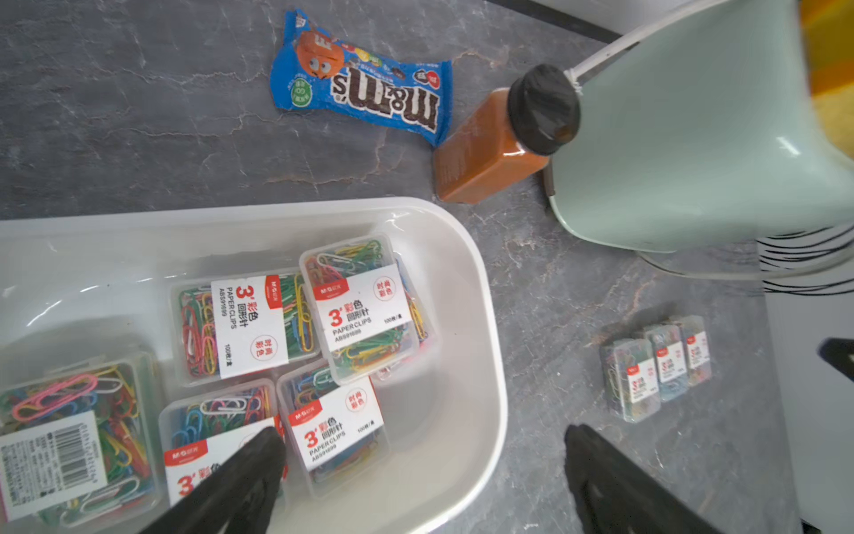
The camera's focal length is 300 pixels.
Which side of the brown jar, left or right as the camera sees it, would you poke so that it slides closer to the blue candy packet at (327, 74)? Format: JSON
Answer:
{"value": "right"}
A lid slides in horizontally and hides the blue candy packet at (327, 74) only after hiding the brown jar. From which side of the image does it enter: right or left? Format: JSON
Answer:
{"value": "right"}
